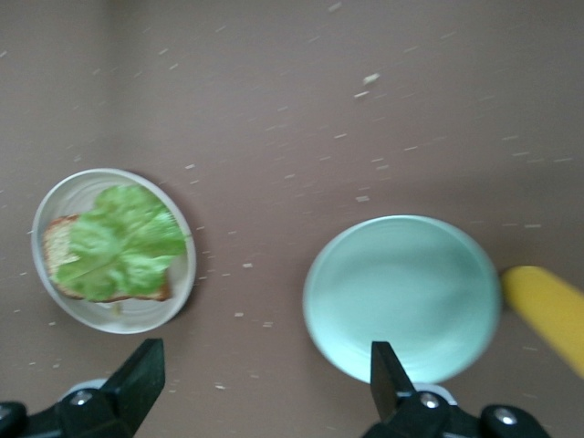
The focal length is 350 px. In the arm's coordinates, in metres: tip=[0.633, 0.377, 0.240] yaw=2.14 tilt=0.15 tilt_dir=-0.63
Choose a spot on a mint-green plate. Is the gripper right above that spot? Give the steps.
Mint-green plate: at (401, 296)
Spot straight below the gripper: (311, 237)
Offset right in the image ≈ 0.101 m
Offset up in the image ≈ -0.066 m
Image right, in the arm's axes = (cos(yaw), sin(yaw)) = (cos(2.14), sin(2.14)) = (-0.539, 0.842)
Image up, in the arm's axes = (-sin(yaw), cos(yaw)) = (-0.842, -0.539)
Move = offset right × image right + offset up × image up = 0.101 × (-0.539, 0.842) + (-0.066) × (-0.842, -0.539) = (0.001, 0.121) m
Goal = tip + move = (0.633, 0.377) + (0.001, 0.121) = (0.634, 0.498) m
Length of the move = √(0.001² + 0.121²) = 0.121 m
Lined up (within 0.02 m)? 0.121 ≥ 0.02, so no
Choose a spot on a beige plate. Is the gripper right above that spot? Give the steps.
Beige plate: at (178, 290)
Spot straight below the gripper: (311, 237)
Offset right in the image ≈ -0.158 m
Offset up in the image ≈ -0.065 m
Image right, in the arm's axes = (cos(yaw), sin(yaw)) = (cos(2.14), sin(2.14)) = (-0.539, 0.842)
Image up, in the arm's axes = (-sin(yaw), cos(yaw)) = (-0.842, -0.539)
Move = offset right × image right + offset up × image up = -0.158 × (-0.539, 0.842) + (-0.065) × (-0.842, -0.539) = (0.140, -0.098) m
Goal = tip + move = (0.633, 0.377) + (0.140, -0.098) = (0.773, 0.279) m
Length of the move = √(0.140² + (-0.098)²) = 0.171 m
Lined up (within 0.02 m)? 0.171 ≥ 0.02, so no
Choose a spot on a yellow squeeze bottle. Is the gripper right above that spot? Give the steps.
Yellow squeeze bottle: at (547, 316)
Spot straight below the gripper: (311, 237)
Offset right in the image ≈ 0.206 m
Offset up in the image ≈ -0.044 m
Image right, in the arm's axes = (cos(yaw), sin(yaw)) = (cos(2.14), sin(2.14)) = (-0.539, 0.842)
Image up, in the arm's axes = (-sin(yaw), cos(yaw)) = (-0.842, -0.539)
Move = offset right × image right + offset up × image up = 0.206 × (-0.539, 0.842) + (-0.044) × (-0.842, -0.539) = (-0.074, 0.197) m
Goal = tip + move = (0.633, 0.377) + (-0.074, 0.197) = (0.559, 0.574) m
Length of the move = √((-0.074)² + 0.197²) = 0.210 m
Lined up (within 0.02 m)? 0.210 ≥ 0.02, so no
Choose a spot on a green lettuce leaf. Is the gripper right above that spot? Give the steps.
Green lettuce leaf: at (118, 241)
Spot straight below the gripper: (311, 237)
Offset right in the image ≈ -0.222 m
Offset up in the image ≈ -0.003 m
Image right, in the arm's axes = (cos(yaw), sin(yaw)) = (cos(2.14), sin(2.14)) = (-0.539, 0.842)
Image up, in the arm's axes = (-sin(yaw), cos(yaw)) = (-0.842, -0.539)
Move = offset right × image right + offset up × image up = -0.222 × (-0.539, 0.842) + (-0.003) × (-0.842, -0.539) = (0.122, -0.185) m
Goal = tip + move = (0.633, 0.377) + (0.122, -0.185) = (0.755, 0.192) m
Length of the move = √(0.122² + (-0.185)²) = 0.222 m
Lined up (within 0.02 m)? 0.222 ≥ 0.02, so no
